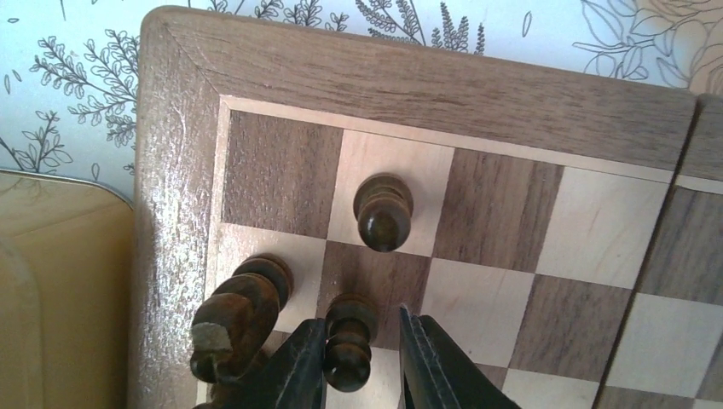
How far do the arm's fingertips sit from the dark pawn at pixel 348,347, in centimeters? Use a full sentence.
The distance separating the dark pawn at pixel 348,347 from the fingertips is 1.1 cm.
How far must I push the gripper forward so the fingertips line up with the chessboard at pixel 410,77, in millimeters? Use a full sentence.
Along the tool axis, the chessboard at pixel 410,77 sits beyond the tool tip by 26 mm.
